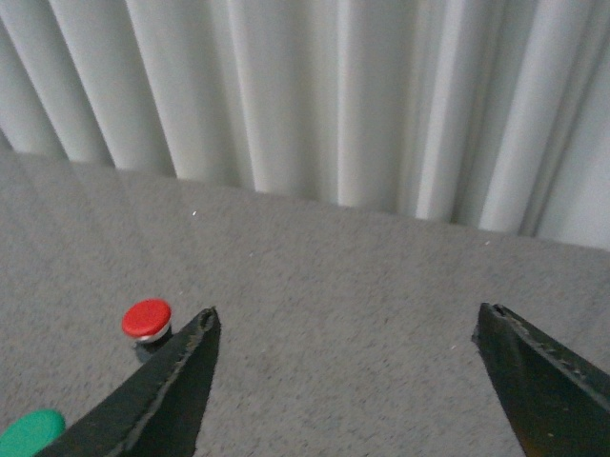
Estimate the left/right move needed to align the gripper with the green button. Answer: Probably 6.7 inches left.
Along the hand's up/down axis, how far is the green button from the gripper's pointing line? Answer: 5.9 inches down in the tool frame.
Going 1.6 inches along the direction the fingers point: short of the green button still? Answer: yes
